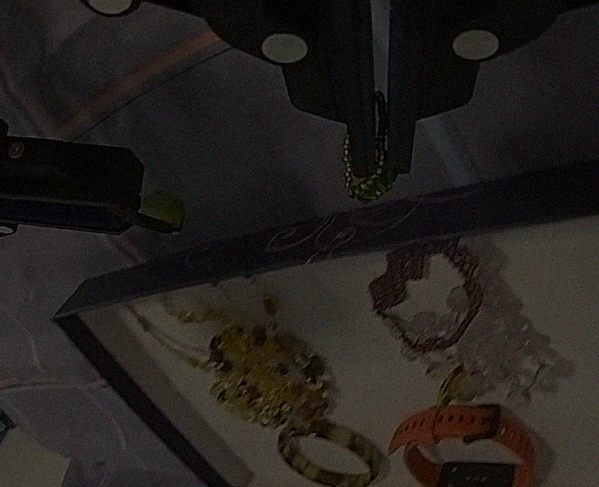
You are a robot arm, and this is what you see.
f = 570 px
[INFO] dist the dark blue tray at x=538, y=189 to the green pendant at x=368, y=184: 0.062m
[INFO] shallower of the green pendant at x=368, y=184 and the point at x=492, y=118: the green pendant at x=368, y=184
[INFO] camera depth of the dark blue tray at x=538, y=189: 0.158m
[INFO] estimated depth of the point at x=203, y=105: 0.203m
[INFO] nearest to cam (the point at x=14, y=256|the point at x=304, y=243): the point at x=304, y=243
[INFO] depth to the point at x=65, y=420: 0.456m
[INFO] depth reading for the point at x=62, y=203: 0.159m
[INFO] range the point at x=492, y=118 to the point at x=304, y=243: 0.078m
